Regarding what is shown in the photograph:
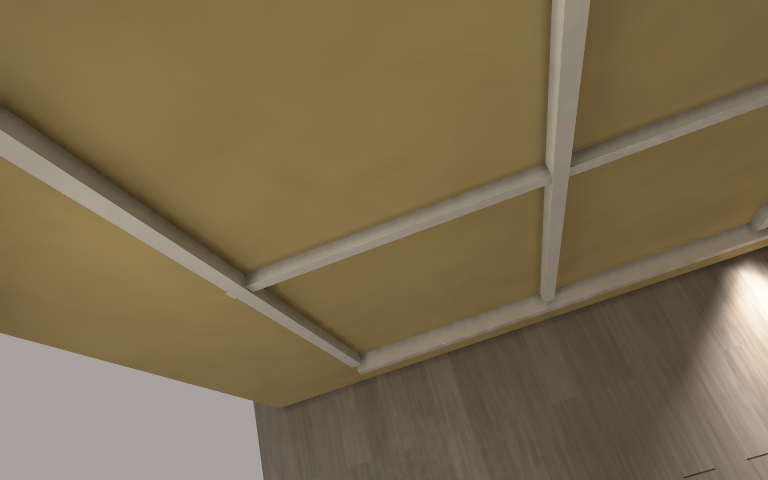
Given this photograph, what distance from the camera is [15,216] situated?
129.3cm

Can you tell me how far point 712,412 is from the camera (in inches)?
119.34

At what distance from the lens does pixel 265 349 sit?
2.594 m

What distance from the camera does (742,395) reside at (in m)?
3.027

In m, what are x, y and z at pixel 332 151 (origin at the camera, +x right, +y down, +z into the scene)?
(-0.141, -0.243, 1.391)

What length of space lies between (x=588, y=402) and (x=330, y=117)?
2.765m

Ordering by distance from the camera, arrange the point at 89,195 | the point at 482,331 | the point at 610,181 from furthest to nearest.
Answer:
1. the point at 482,331
2. the point at 610,181
3. the point at 89,195

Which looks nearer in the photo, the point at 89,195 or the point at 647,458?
the point at 89,195

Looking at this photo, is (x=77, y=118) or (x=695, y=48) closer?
(x=77, y=118)

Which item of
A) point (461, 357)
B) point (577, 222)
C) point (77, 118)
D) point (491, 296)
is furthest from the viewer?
point (461, 357)

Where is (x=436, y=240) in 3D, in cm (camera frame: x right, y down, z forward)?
(20.9, 0.2, 202.3)

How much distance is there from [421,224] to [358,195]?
0.924 ft

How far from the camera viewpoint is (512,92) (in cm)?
137.2

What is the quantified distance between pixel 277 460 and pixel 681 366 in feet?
9.027

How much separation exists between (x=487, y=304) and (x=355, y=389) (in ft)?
4.281

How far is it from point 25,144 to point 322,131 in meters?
0.642

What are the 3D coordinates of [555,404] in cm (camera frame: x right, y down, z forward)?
(110.4, 105.9, 326.9)

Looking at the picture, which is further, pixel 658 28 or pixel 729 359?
pixel 729 359

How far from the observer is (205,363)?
2547mm

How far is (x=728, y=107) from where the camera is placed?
64.63 inches

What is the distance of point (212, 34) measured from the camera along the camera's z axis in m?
0.996

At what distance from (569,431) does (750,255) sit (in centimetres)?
166.6

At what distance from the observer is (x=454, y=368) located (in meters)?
3.526
